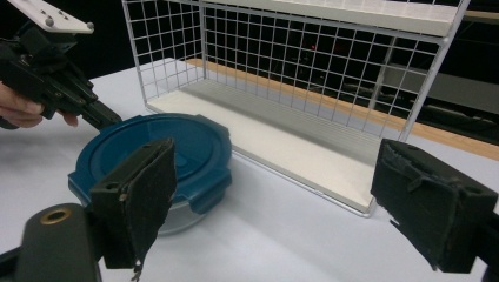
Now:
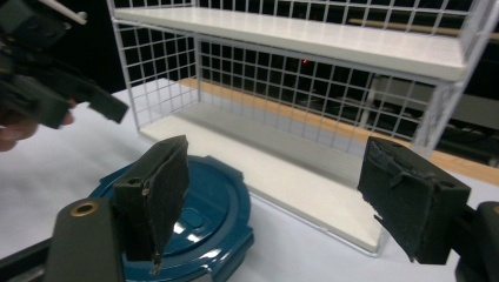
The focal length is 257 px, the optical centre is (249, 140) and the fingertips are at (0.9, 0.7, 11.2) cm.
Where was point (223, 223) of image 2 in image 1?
[204, 165]
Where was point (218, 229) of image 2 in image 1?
[199, 170]
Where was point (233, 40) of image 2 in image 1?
[238, 7]
